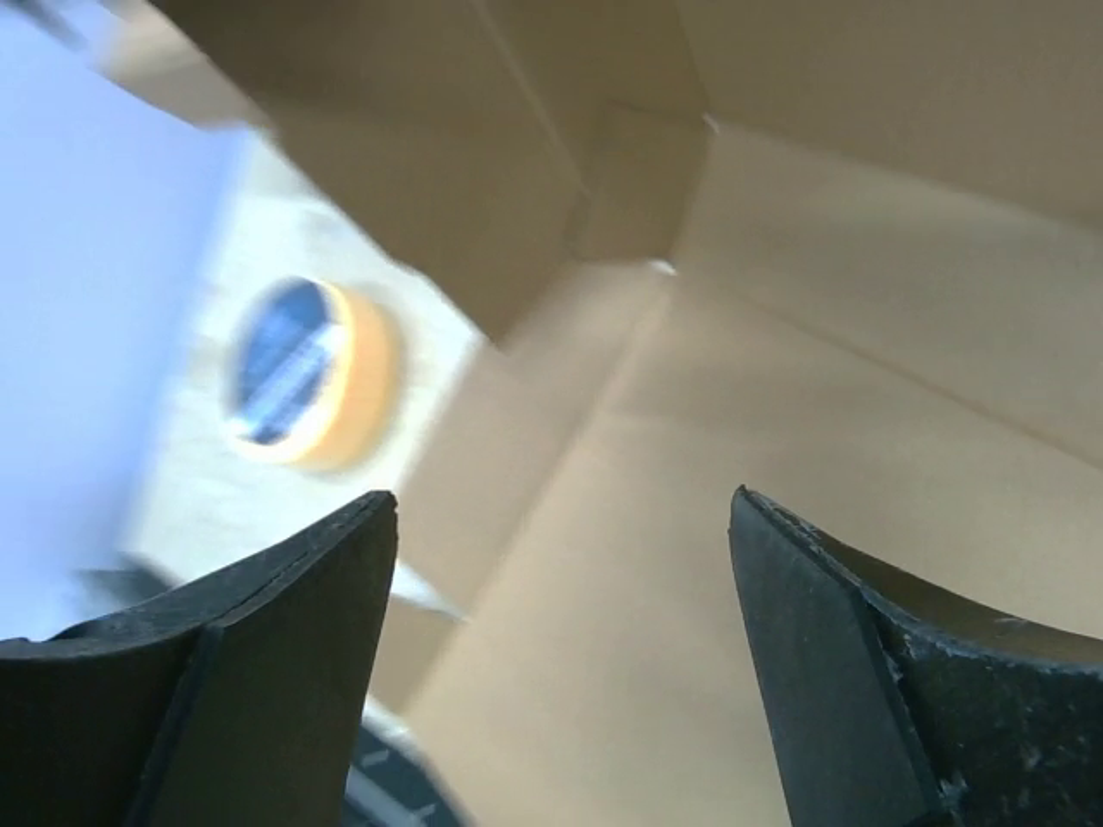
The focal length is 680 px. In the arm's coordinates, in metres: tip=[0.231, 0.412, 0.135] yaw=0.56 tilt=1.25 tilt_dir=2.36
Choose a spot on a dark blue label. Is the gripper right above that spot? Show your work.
Dark blue label: pixel (293, 340)
Going straight down, the gripper lands at: (754, 555)
Gap right in the image ~ -0.232 m
Gap up in the image ~ 0.128 m
Image right, in the arm's axes = (cos(yaw), sin(yaw)) = (cos(0.56), sin(0.56)) = (0.847, 0.531)
Image up, in the arm's axes = (-sin(yaw), cos(yaw)) = (-0.531, 0.847)
Move = gap right * image right + gap up * image up = -0.232 * (0.847, 0.531) + 0.128 * (-0.531, 0.847) = (-0.264, -0.015) m
New position = tip + move = (0.231, 0.412) + (-0.264, -0.015) = (-0.033, 0.397) m
Length of the move = sqrt((-0.264)**2 + (-0.015)**2) = 0.264 m
Lined up (within 0.02 m)? 0.264 >= 0.02, so no
